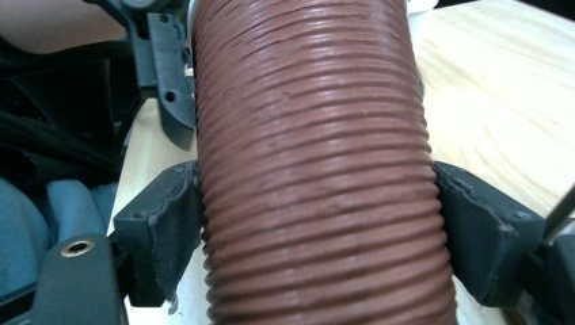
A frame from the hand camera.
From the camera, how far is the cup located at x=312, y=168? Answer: About 6.3 centimeters.
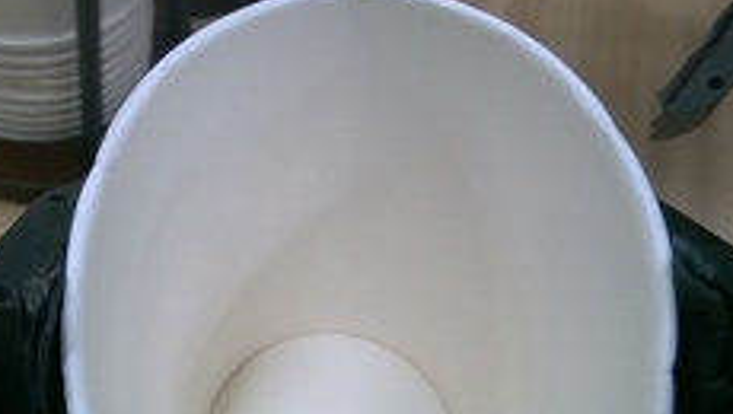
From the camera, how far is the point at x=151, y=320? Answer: About 8.6 centimeters.
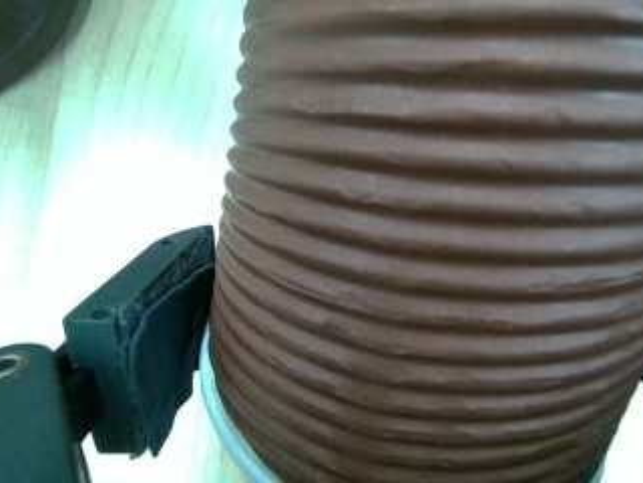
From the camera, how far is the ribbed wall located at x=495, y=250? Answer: About 4.5 centimeters.
